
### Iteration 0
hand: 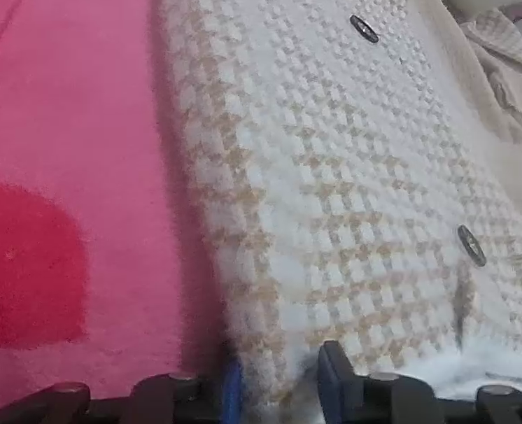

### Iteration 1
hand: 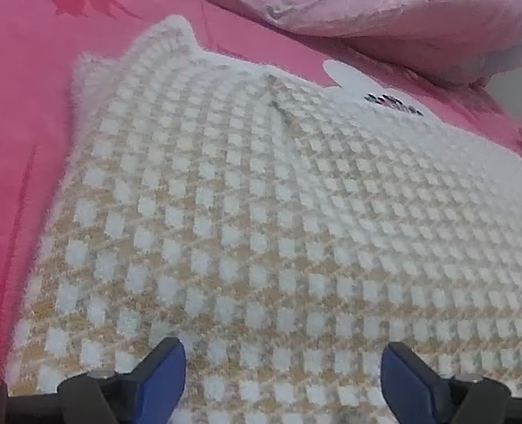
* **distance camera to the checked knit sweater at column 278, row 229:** 0.19 m
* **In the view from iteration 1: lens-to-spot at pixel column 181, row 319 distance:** 0.15 m
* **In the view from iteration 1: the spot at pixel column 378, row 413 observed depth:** 0.16 m
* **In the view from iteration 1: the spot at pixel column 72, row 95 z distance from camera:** 0.27 m
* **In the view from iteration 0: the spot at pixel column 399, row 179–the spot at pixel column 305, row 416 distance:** 0.13 m
